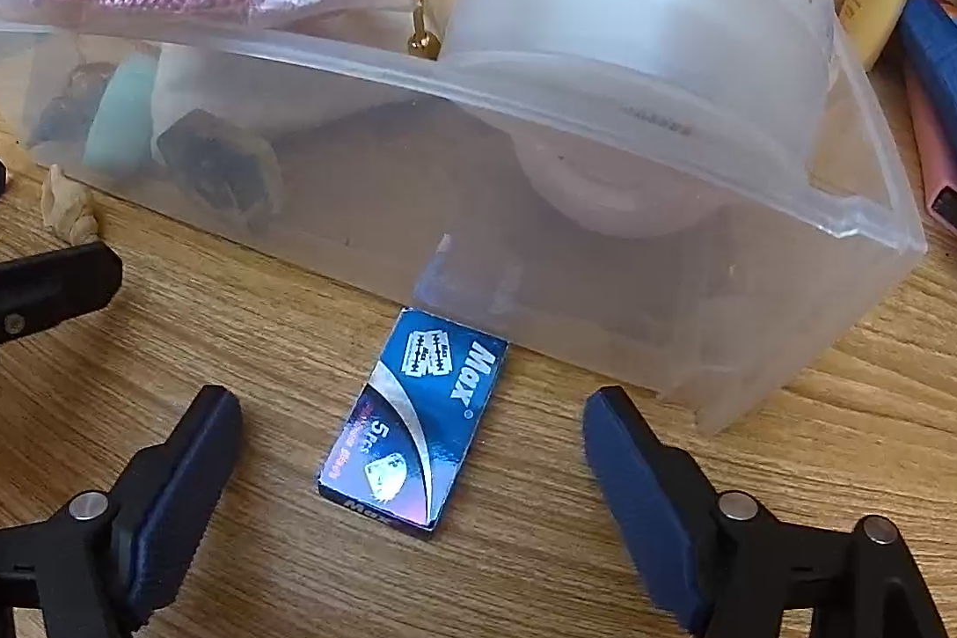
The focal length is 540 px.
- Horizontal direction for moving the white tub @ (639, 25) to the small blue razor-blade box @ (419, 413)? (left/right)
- left
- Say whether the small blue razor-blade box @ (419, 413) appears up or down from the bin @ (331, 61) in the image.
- down
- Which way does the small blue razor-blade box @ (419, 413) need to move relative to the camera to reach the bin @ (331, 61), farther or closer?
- closer
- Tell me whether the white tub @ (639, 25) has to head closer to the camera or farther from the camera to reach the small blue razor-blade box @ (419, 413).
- farther
